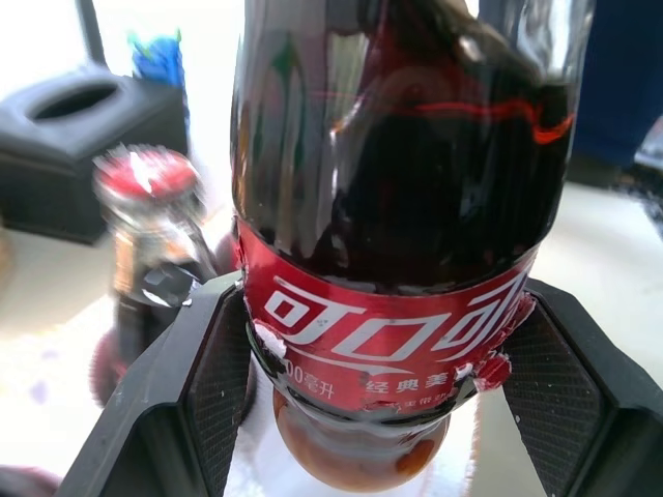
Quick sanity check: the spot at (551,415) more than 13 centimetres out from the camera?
no
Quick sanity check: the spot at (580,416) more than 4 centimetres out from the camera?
yes
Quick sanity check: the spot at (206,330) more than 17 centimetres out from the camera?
no
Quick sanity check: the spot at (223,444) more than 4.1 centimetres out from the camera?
yes
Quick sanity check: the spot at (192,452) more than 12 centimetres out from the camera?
no
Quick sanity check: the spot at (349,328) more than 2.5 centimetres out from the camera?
yes
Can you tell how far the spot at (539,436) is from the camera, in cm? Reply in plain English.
Roughly 7.2 centimetres from the viewpoint.
